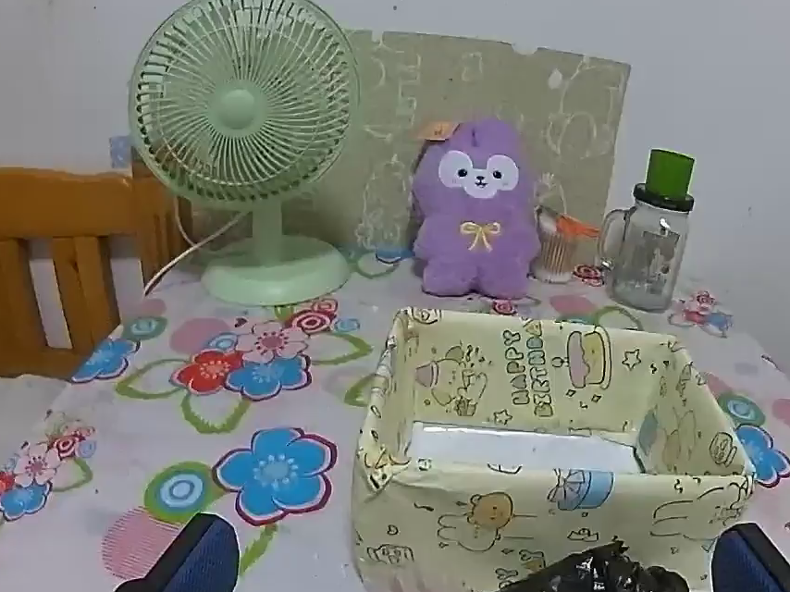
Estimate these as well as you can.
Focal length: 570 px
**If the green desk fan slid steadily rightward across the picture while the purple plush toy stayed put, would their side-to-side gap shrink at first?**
Yes.

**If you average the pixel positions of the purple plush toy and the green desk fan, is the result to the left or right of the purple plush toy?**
Left.

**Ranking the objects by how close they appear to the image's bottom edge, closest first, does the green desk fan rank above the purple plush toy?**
No.

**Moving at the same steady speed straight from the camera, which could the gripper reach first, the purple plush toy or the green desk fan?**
The green desk fan.

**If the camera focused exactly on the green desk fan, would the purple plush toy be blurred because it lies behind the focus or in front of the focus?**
Behind the focus.

